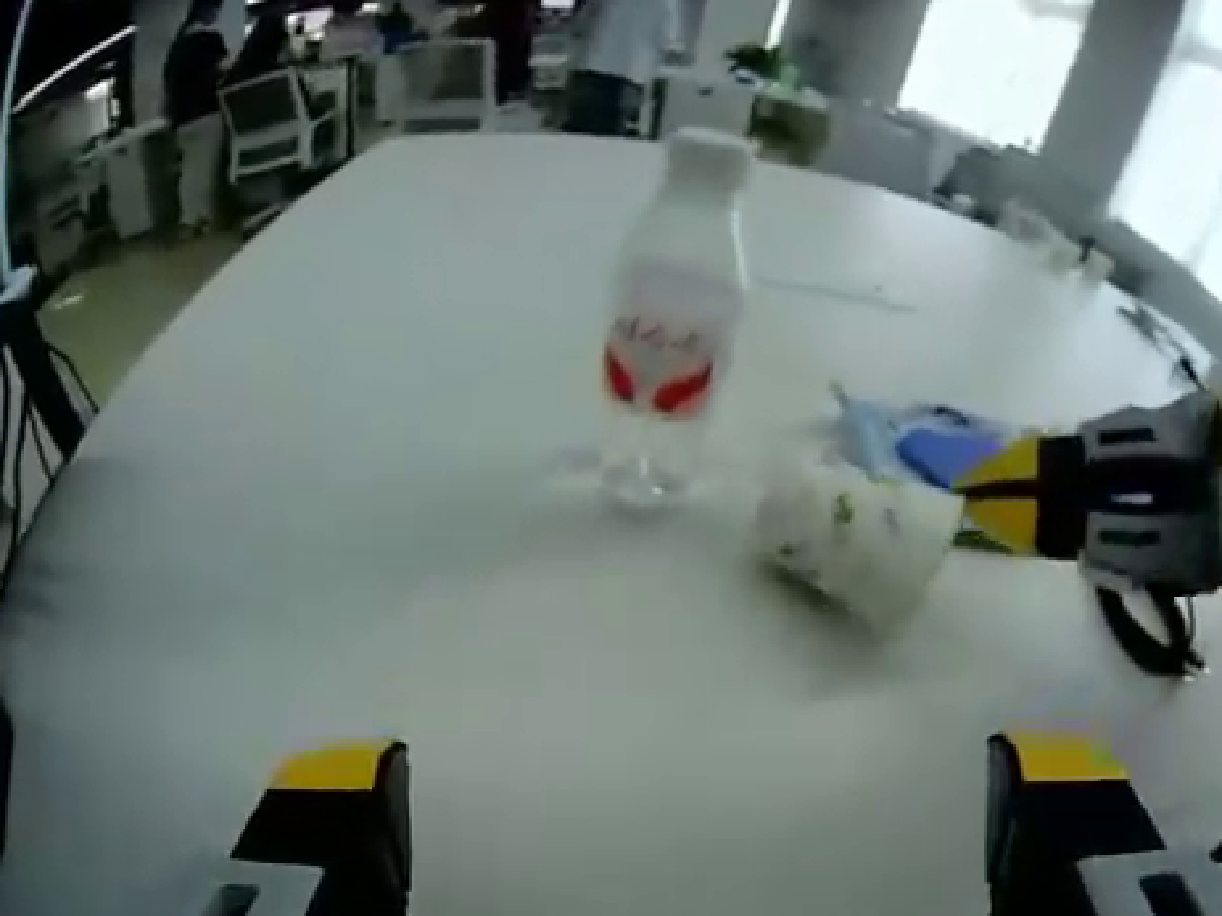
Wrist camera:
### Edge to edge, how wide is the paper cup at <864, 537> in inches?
2.1

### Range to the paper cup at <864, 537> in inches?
8.9

